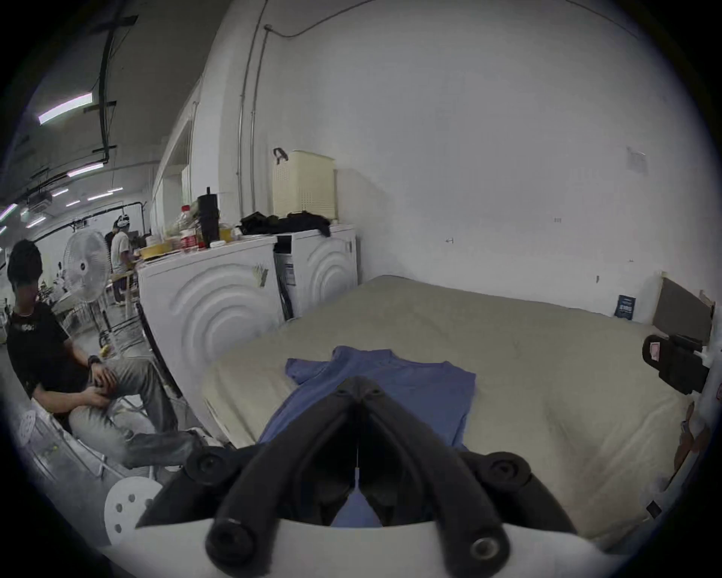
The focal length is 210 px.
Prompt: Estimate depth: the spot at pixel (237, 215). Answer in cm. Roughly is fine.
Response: roughly 143 centimeters

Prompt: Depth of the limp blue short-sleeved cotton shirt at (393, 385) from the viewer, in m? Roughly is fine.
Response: roughly 0.49 meters

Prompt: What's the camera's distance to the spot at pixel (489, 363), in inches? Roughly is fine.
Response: roughly 21 inches

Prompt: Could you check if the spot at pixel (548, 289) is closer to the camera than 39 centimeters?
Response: no

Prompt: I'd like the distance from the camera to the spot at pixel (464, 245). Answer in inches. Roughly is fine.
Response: roughly 45 inches

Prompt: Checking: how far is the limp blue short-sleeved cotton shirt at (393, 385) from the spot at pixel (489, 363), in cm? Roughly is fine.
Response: roughly 29 centimeters

